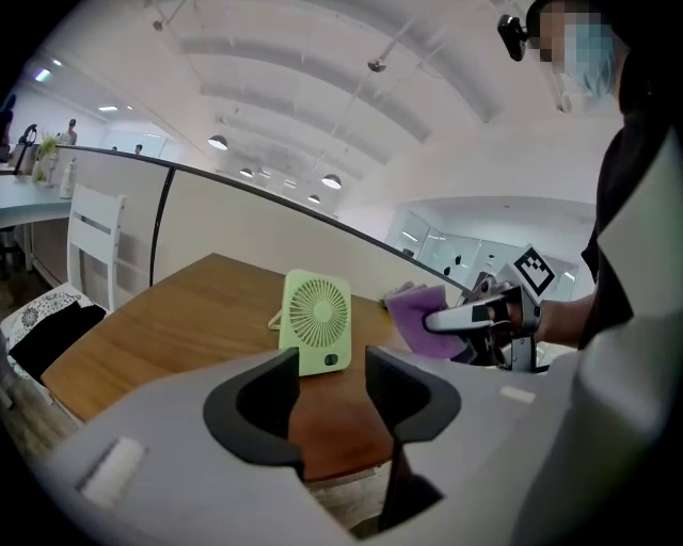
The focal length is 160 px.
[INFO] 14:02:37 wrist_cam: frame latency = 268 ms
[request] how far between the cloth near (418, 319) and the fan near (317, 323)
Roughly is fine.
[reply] around 6in
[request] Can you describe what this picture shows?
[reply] A wrist or gripper camera looks over a wooden table with a small green fan on it, while a masked person on the right works another gripper holding something purple in a bright office-like room.
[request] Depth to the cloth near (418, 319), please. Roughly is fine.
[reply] around 7in
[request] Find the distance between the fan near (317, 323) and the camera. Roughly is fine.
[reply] around 10in
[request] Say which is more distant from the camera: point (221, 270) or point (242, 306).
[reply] point (221, 270)
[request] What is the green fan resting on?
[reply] The green fan is on the wooden table.
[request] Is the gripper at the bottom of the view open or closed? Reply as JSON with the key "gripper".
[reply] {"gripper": "open"}
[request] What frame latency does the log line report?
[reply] The log line reports a frame latency of 268 ms.
